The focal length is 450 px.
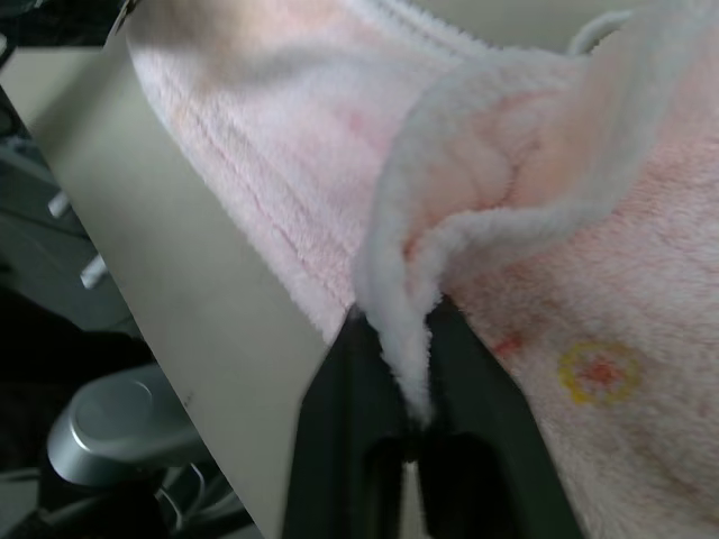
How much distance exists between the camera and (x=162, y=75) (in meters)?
0.236

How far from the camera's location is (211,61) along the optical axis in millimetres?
221

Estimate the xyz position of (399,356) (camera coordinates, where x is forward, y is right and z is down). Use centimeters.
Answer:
(6.3, 0.7, 1.2)

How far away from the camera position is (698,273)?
8.2 centimetres

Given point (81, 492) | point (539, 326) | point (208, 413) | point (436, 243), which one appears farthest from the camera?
point (81, 492)

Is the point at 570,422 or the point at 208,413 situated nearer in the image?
the point at 570,422

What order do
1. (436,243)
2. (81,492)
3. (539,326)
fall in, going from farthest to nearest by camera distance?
(81,492) → (539,326) → (436,243)

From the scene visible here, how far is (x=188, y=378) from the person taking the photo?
0.175 metres

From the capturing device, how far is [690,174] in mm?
85

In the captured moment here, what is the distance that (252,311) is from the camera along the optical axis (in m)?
0.167

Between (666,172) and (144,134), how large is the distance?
23.8 cm

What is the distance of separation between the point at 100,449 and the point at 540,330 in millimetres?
377

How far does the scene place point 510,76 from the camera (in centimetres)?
8.5

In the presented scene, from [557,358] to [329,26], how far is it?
16.6cm

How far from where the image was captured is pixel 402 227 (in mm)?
66

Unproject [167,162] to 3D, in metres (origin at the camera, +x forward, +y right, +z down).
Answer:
(0.222, -0.093, -0.053)

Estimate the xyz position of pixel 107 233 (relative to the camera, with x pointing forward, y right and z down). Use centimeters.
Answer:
(22.8, -12.7, -1.8)

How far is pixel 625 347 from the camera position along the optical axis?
0.084 metres

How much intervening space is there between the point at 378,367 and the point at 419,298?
12 millimetres

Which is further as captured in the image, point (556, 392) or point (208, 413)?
point (208, 413)

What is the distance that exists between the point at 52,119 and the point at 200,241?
7.45 inches

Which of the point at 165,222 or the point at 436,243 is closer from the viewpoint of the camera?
the point at 436,243

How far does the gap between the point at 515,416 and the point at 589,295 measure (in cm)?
3.9
